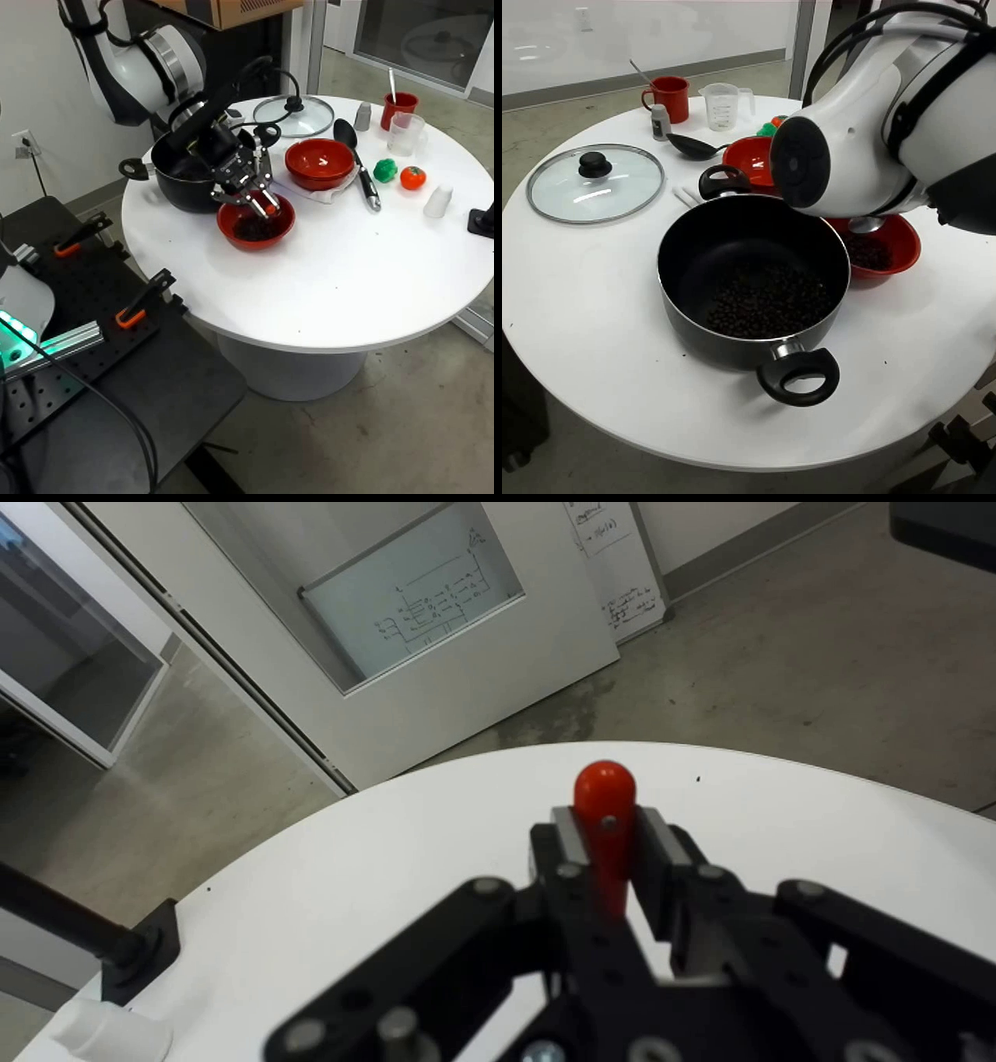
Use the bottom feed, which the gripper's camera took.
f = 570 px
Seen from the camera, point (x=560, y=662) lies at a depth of 66.1in.
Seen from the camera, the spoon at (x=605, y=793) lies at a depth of 6.1in.
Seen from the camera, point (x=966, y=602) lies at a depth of 50.5in.
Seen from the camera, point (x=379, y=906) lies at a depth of 16.7in.
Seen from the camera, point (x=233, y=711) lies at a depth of 108.8in.
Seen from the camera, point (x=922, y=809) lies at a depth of 11.2in.
